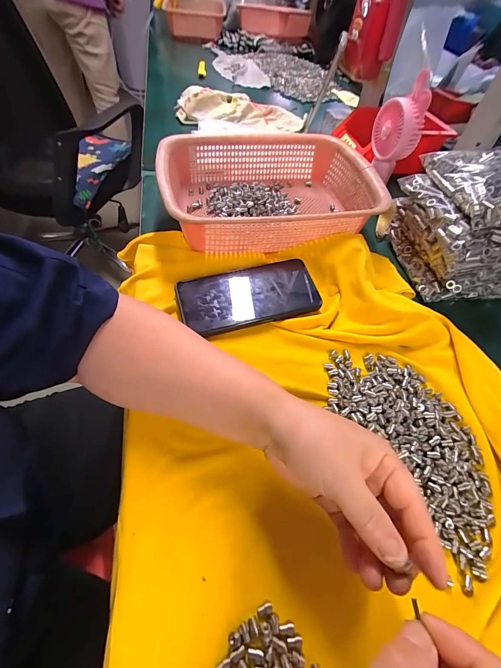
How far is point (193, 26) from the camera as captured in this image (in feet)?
3.335

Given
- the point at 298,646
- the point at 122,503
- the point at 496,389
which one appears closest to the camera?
the point at 298,646

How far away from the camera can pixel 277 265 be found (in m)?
0.388

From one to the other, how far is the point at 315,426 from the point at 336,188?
1.449ft

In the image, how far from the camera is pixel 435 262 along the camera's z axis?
0.380 meters

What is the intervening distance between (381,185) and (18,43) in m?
0.794

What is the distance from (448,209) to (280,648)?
42.8 centimetres

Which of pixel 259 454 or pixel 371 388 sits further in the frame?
pixel 371 388

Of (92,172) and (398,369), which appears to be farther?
(92,172)

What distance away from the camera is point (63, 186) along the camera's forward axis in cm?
92.8

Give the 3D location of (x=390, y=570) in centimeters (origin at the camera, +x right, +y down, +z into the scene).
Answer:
(7.8, 13.2, 17.2)

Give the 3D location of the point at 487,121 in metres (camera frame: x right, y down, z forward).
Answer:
(0.284, -0.255, 0.368)

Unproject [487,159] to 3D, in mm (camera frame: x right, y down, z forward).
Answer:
(279, -205, 361)

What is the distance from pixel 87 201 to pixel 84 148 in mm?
337

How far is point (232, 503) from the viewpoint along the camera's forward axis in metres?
0.248

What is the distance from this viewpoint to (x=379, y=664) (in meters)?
0.131

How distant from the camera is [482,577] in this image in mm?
235

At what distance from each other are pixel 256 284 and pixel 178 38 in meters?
1.229

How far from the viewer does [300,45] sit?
105.7 cm

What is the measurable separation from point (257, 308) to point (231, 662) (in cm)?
28.6

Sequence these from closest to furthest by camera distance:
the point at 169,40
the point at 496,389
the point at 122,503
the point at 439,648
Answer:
the point at 439,648, the point at 122,503, the point at 496,389, the point at 169,40

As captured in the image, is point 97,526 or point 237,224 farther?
point 97,526

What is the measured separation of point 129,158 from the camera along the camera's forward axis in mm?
1092
